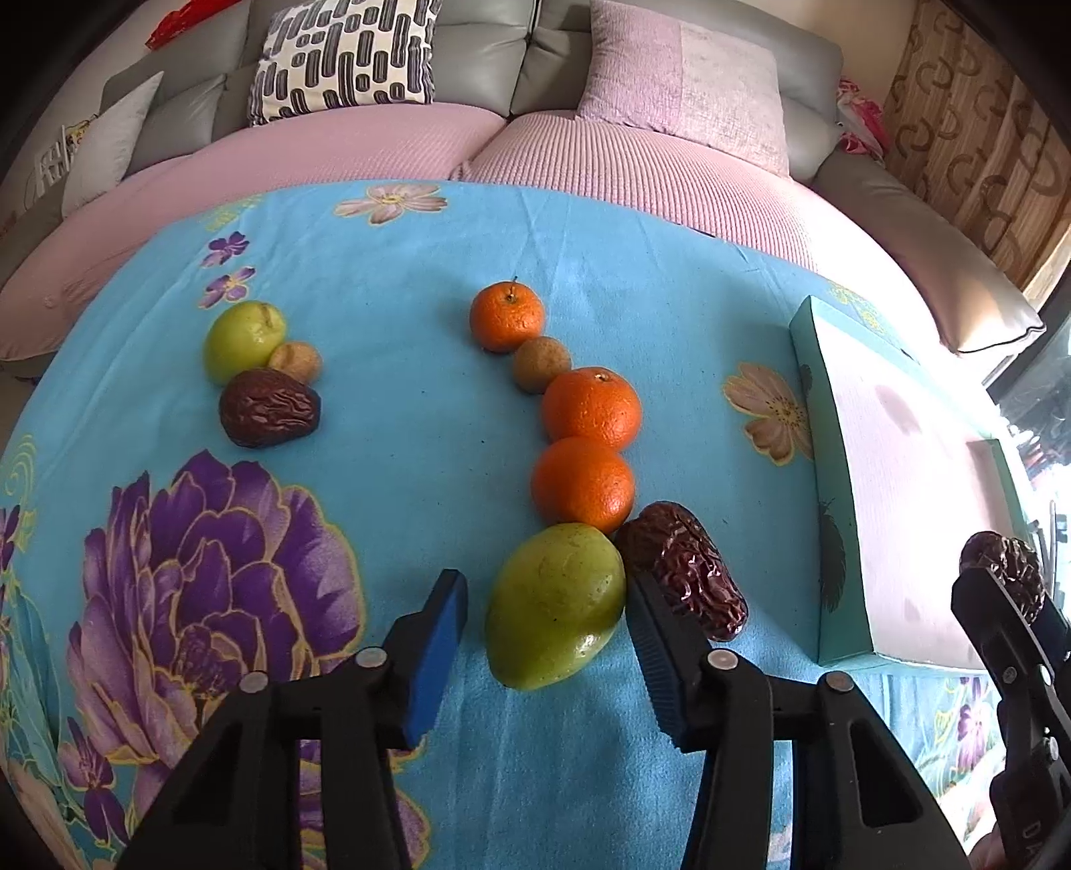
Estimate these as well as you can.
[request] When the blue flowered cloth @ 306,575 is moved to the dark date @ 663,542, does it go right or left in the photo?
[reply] right
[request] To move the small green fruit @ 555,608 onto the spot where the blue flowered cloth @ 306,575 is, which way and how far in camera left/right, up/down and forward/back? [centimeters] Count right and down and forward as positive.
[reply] [-8, 0, 2]
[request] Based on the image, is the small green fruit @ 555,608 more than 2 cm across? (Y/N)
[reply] Y
